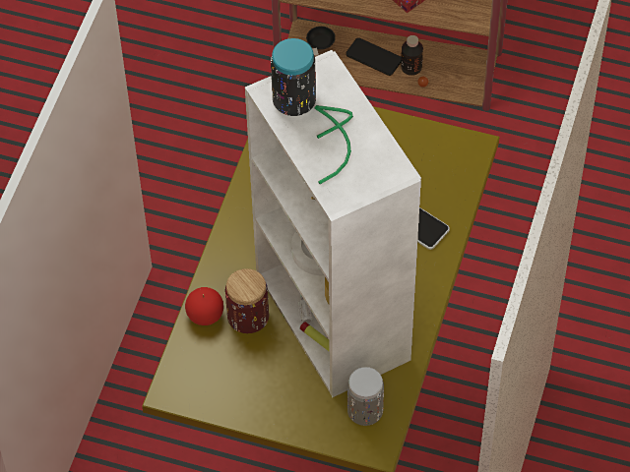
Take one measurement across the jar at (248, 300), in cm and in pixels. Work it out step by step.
Physical size ≈ 8.1 cm
Edge pixels: (226, 300), (268, 300)
Size in the image = 268 − 226 = 42 px
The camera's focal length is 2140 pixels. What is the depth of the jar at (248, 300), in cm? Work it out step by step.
Distance = focal length × physical size ÷ size in the image = 2140 × 8.1 ÷ 42 = 412.7 cm
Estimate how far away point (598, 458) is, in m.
5.152
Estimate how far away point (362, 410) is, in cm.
410.3
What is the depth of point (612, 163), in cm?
561.9
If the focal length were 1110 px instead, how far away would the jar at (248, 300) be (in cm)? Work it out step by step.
Distance = focal length × physical size ÷ size in the image = 1110 × 8.1 ÷ 42 = 214.1 cm
